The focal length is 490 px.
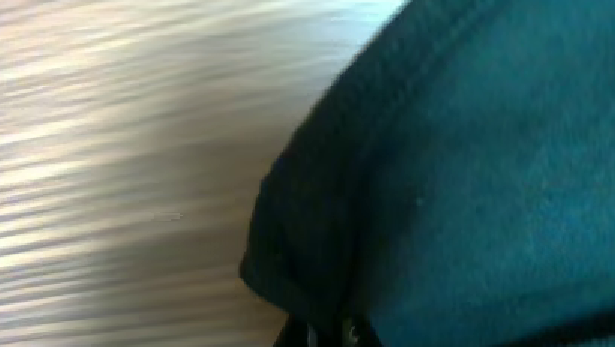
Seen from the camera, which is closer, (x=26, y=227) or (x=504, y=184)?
(x=504, y=184)

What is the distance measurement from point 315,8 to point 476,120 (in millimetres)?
42

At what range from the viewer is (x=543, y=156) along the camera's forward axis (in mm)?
93

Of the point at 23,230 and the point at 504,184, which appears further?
the point at 23,230

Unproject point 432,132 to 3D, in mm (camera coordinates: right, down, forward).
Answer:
(25, -8, 95)

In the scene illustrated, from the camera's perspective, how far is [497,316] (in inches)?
3.76

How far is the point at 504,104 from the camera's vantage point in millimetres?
93

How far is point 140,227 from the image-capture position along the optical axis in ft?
0.369

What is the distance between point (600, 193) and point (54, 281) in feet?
0.393

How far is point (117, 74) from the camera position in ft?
0.366

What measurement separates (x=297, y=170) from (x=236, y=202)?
0.65 inches

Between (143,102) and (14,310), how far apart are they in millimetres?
58

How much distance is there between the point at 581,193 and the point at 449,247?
2.8 centimetres

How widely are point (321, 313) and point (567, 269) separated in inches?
1.94

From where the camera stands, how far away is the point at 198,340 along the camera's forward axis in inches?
4.42

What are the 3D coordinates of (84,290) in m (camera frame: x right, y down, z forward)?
(-0.051, 0.027, 0.115)

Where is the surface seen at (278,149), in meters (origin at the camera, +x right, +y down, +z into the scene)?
(-0.006, -0.005, 0.108)

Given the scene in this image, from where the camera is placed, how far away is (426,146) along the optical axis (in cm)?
9.5

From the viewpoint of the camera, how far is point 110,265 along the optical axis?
4.48 inches

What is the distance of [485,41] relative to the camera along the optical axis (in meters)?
0.094
